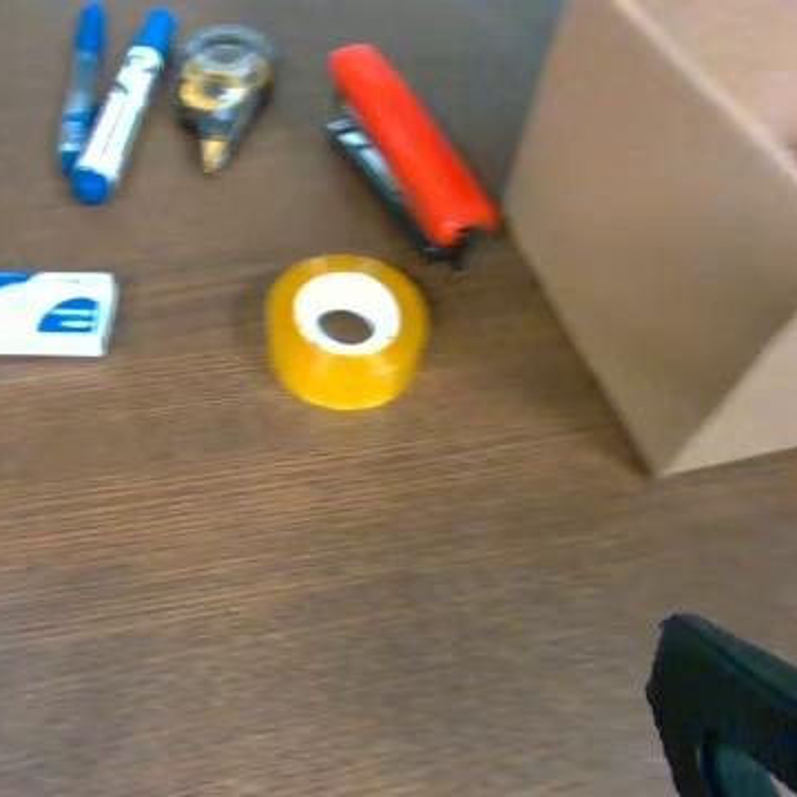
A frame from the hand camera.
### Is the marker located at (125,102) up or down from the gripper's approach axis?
Move the gripper up.

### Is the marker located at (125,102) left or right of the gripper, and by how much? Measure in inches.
Should be 3.2in left.

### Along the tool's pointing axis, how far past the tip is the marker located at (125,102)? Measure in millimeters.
271mm or so.

